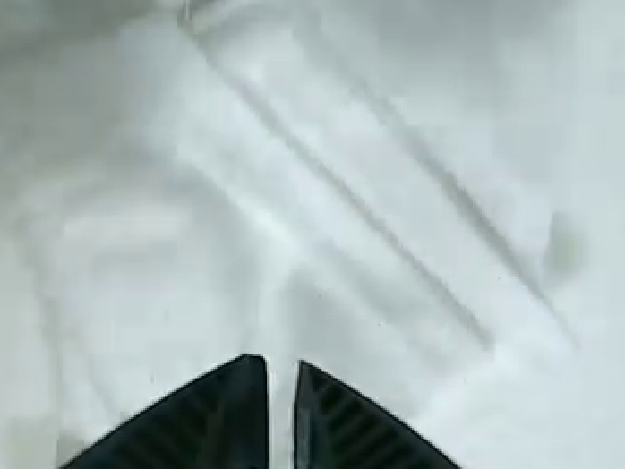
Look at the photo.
the point at <532, 319> → the point at <488, 244> length (meters) ... 0.024
the point at <511, 319> → the point at <129, 321> length (meters) ... 0.094
the point at <171, 335> → the point at <208, 310> length (meters) ... 0.012
camera range to the point at <129, 321> (meters) ... 0.195
the point at <488, 244> depth from viewpoint (meters) ... 0.194
the point at <532, 319> depth from viewpoint (meters) ... 0.202
depth to the point at <171, 335> (meters) ... 0.198
